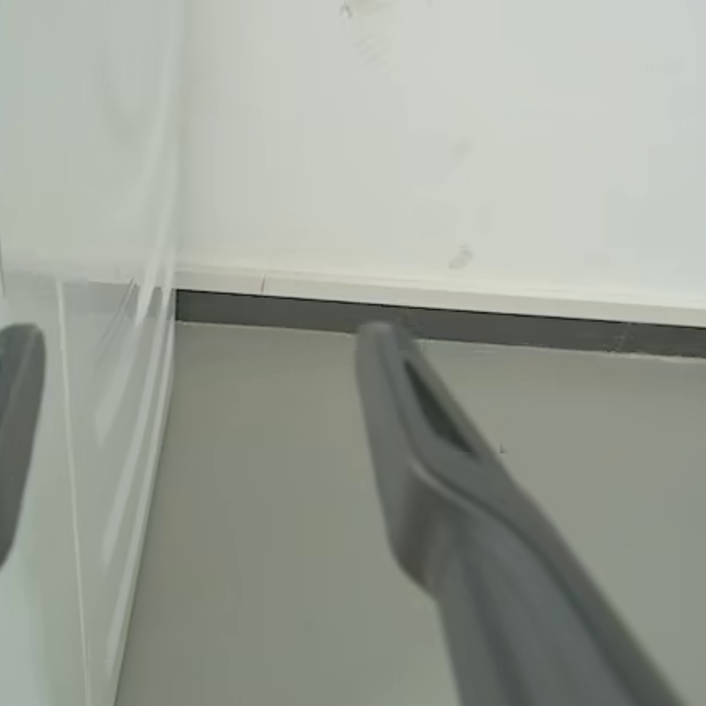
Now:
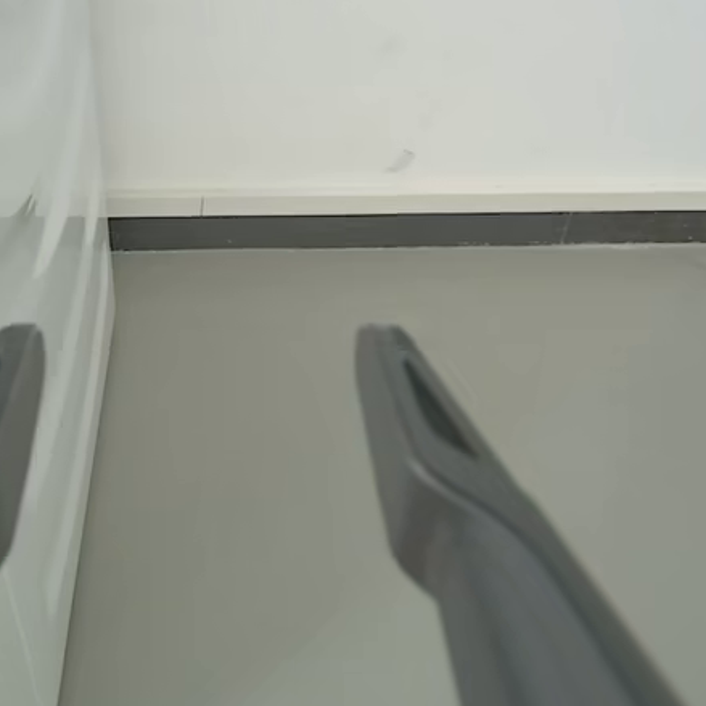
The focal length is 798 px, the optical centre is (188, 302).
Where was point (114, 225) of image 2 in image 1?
[181, 297]
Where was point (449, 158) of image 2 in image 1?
[507, 260]
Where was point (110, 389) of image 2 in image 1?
[165, 456]
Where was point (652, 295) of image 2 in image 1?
[700, 410]
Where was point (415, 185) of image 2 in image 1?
[472, 283]
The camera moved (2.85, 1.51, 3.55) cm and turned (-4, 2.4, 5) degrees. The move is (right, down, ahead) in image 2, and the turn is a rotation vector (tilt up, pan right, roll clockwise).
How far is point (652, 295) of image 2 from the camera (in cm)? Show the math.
Same point in image 1: (700, 410)
Lens distortion: small
Corrected for the turn = (700, 410) rotated by (4, -2.4, -5) degrees = (656, 310)
Disparity in y = 310 - 295 = 15 px
Pixels from centre = 310 - 302 = 8 px
Depth = (focal length * move down - pixels from centre * move ahead) / disparity = (798 * 1.51 - 8 * 3.55) / 15 = (1204.98 - 28.4) / 15 = 1176.58 / 15 = 78.4 cm
